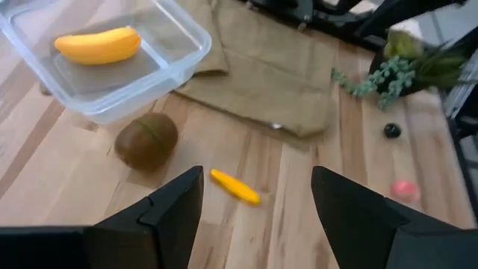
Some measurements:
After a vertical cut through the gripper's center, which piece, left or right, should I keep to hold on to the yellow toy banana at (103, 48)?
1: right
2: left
2: left

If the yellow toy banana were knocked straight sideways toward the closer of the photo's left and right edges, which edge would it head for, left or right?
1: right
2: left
2: left

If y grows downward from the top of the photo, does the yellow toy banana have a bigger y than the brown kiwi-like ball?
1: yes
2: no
2: no

